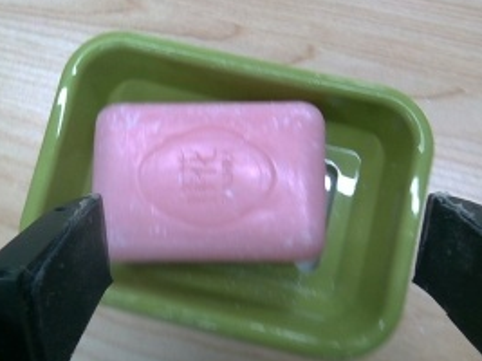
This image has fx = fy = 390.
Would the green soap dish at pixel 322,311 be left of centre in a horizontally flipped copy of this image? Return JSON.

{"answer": "yes"}

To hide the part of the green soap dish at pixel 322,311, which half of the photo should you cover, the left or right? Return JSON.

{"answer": "right"}

